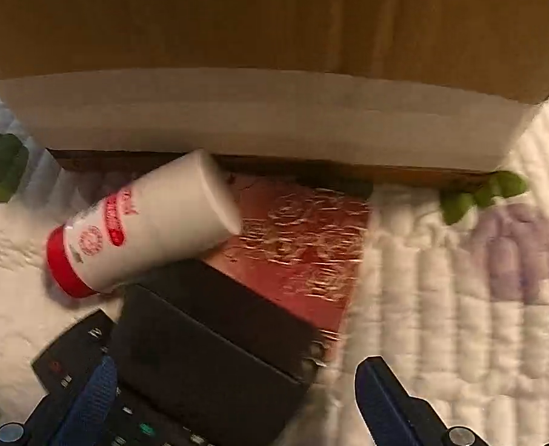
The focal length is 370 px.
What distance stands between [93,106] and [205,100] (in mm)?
44

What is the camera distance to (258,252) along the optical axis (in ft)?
0.479

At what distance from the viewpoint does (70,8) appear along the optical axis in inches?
3.25

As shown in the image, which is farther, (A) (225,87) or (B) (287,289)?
(B) (287,289)

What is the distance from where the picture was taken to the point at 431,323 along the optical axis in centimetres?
13.0

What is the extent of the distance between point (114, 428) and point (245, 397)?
0.181 ft

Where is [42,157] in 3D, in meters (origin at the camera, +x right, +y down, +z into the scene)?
(-0.124, -0.038, 0.173)

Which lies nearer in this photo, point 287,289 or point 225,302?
point 225,302

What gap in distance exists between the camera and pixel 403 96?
0.106 meters

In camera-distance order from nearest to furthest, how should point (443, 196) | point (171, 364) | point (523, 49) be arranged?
point (523, 49)
point (171, 364)
point (443, 196)

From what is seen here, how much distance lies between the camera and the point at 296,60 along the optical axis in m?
0.099

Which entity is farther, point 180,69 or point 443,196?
point 443,196

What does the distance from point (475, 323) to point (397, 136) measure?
7.6 centimetres

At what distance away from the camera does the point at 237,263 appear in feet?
0.478

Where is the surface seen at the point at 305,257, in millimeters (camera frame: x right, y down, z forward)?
(12, 13, 143)

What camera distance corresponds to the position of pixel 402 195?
0.159 meters

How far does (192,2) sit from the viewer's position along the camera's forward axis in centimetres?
8.3

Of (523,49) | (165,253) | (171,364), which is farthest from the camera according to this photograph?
(165,253)

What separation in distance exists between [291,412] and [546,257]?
0.390 feet

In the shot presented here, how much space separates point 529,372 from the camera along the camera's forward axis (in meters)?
0.111

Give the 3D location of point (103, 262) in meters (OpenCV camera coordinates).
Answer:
(-0.063, 0.014, 0.127)

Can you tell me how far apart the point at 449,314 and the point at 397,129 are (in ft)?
0.233

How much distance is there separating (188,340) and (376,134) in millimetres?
91
